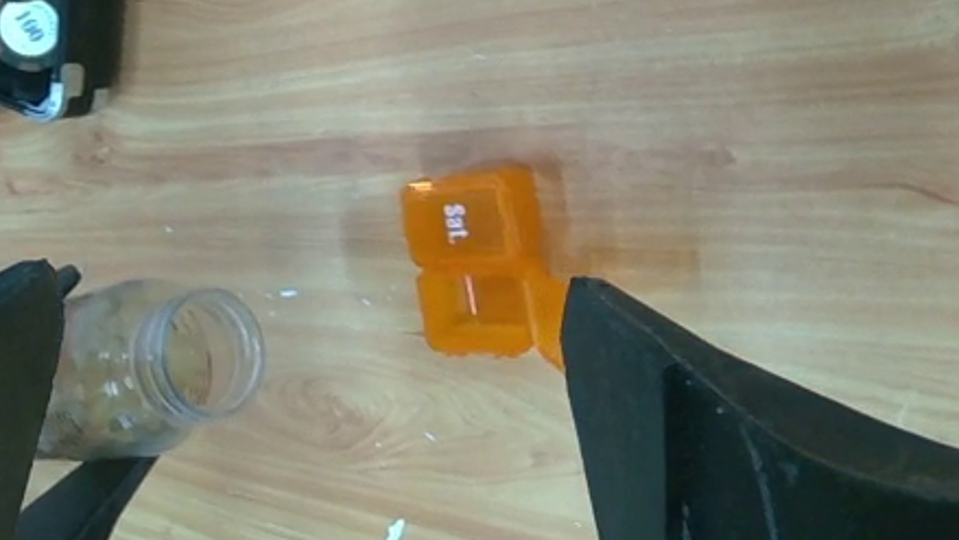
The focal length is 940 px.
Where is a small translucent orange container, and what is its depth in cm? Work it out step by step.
Position in the image: (492, 298)
Edge pixels: (468, 174), (504, 354)
Apparent size = √((504 - 468)² + (354 - 174)²) = 184 px
Actual size ≈ 5.8 cm
Distance from the camera = focal length · actual size / apparent size = 940 · 5.8 / 184 = 29.6 cm
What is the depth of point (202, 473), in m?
0.426
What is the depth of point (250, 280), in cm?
38.9
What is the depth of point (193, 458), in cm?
42.8
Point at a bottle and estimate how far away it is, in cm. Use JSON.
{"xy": [164, 342], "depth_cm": 24.2}
